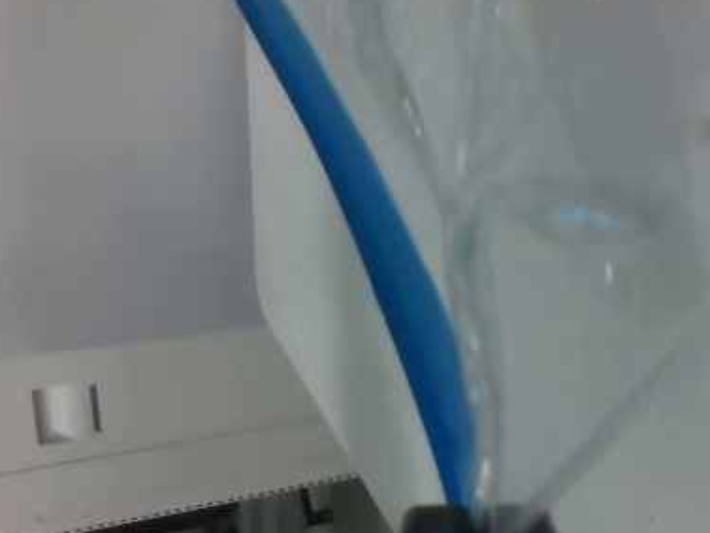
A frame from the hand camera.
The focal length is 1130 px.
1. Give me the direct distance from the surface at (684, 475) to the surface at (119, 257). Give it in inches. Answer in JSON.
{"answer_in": 20.6}
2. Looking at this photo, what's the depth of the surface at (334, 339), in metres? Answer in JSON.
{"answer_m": 0.607}
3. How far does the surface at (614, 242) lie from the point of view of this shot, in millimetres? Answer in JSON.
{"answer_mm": 335}
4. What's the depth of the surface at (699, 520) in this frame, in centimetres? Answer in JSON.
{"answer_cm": 29.9}
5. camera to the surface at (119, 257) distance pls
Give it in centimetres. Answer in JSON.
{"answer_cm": 76.3}
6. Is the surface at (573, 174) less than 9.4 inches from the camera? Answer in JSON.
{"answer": false}
